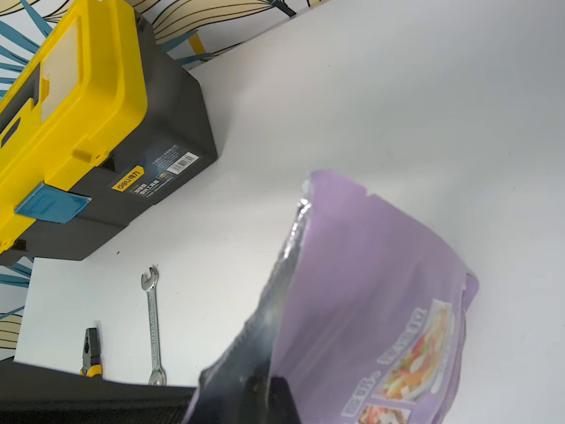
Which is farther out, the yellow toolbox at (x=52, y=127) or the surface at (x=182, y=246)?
the surface at (x=182, y=246)
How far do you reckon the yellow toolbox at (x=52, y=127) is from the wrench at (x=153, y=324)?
25.4 centimeters
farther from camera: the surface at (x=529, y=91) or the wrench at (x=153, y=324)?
the wrench at (x=153, y=324)
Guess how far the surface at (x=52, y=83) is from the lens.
32.7 centimeters
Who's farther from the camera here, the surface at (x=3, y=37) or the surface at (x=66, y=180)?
the surface at (x=3, y=37)
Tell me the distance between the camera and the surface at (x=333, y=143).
34.7 centimeters
